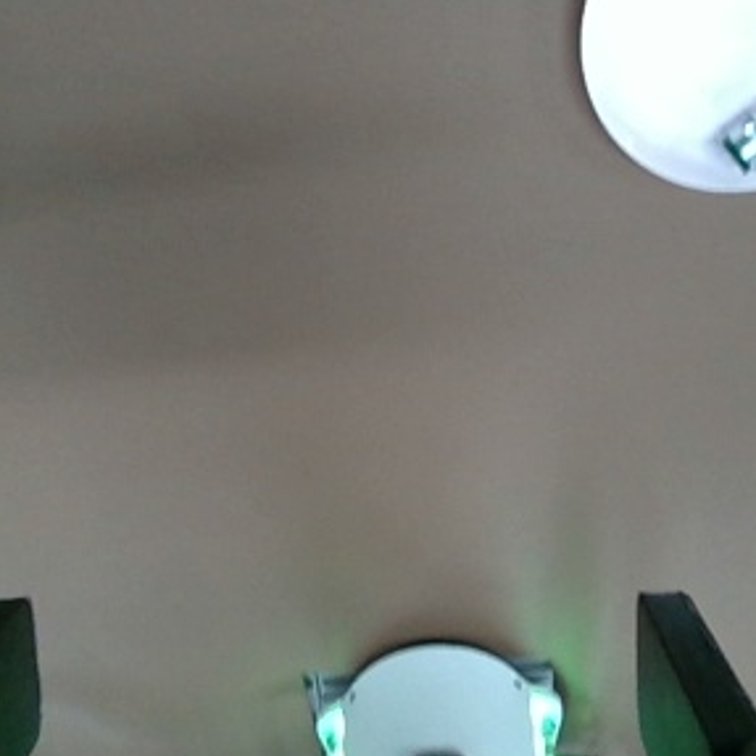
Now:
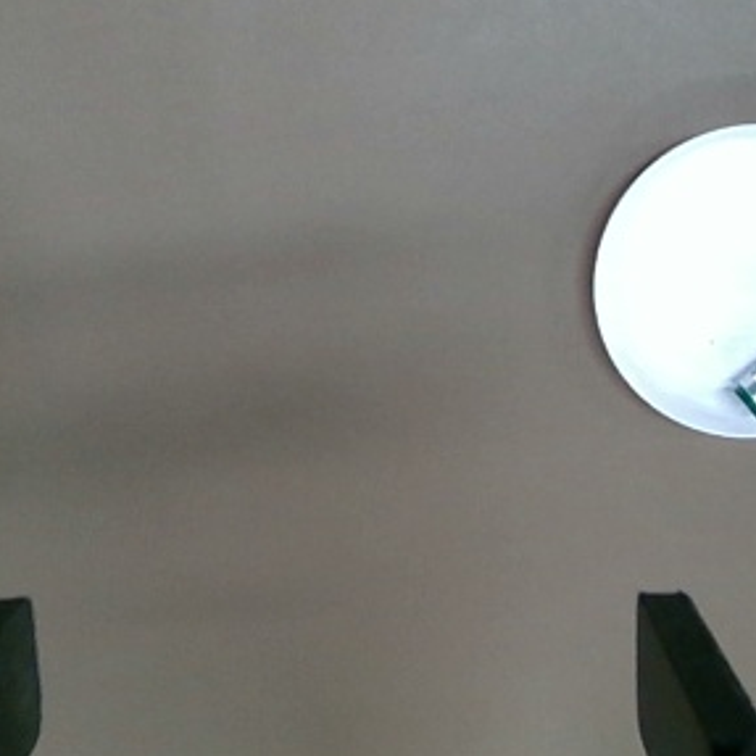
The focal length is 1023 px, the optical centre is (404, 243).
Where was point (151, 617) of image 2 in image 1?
[124, 366]
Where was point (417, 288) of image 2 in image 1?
[388, 33]
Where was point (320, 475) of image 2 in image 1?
[288, 228]
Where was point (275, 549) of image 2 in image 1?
[245, 300]
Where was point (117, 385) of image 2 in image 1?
[67, 140]
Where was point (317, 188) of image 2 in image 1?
out of view
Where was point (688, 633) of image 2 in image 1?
on the gripper
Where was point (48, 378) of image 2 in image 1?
out of view
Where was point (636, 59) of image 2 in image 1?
out of view
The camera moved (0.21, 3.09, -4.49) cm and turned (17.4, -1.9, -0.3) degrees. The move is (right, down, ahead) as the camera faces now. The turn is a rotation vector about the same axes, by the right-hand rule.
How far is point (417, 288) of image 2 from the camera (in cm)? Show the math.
In image 1: (388, 33)
Lens distortion: small
With the camera's turn undone = (388, 33) rotated by (-17.4, 1.9, 0.3) degrees = (422, 347)
Shift in y = 347 − 288 = 59 px
Pixels from centre = 347 − 243 = 104 px
Depth = (focal length × move down − pixels from centre × move ahead) ÷ shift = (1023 × 3.09 − 104 × (-4.49)) ÷ 59 = (3161.07 − (-466.96)) ÷ 59 = 3628.03 ÷ 59 = 61.5 cm
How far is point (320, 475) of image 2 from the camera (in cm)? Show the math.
In image 1: (288, 228)
Lens distortion: small
With the camera's turn undone = (288, 228) rotated by (-17.4, 1.9, 0.3) degrees = (318, 546)
Shift in y = 546 − 475 = 71 px
Pixels from centre = 546 − 243 = 303 px
Depth = (focal length × move down − pixels from centre × move ahead) ÷ shift = (1023 × 3.09 − 303 × (-4.49)) ÷ 71 = (3161.07 − (-1360.47)) ÷ 71 = 4521.54 ÷ 71 = 63.7 cm
